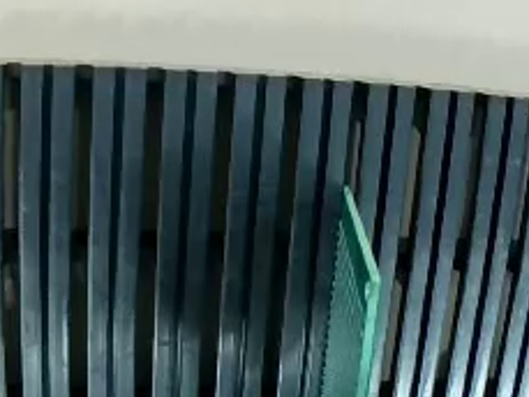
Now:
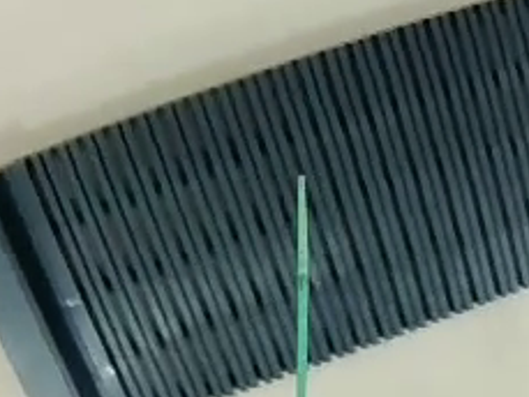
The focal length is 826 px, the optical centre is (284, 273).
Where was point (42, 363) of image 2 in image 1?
out of view
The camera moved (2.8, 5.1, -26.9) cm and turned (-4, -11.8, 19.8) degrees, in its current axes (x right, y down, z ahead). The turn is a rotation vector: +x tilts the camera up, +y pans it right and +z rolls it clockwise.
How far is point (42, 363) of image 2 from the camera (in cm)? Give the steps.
Same point in image 1: out of view, so can't triangulate
Depth by eye: about 46.4 cm
